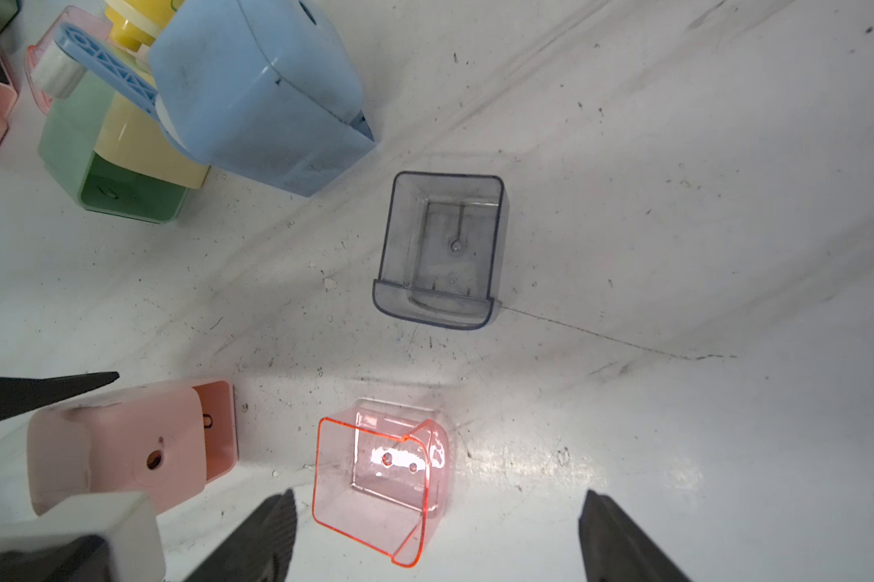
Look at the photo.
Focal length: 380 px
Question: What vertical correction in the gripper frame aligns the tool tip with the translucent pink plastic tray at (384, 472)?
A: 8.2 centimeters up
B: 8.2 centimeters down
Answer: B

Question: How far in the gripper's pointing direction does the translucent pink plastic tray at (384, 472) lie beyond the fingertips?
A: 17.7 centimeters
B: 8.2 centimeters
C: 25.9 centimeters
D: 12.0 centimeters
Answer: B

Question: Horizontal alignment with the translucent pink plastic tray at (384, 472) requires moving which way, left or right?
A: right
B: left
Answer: B

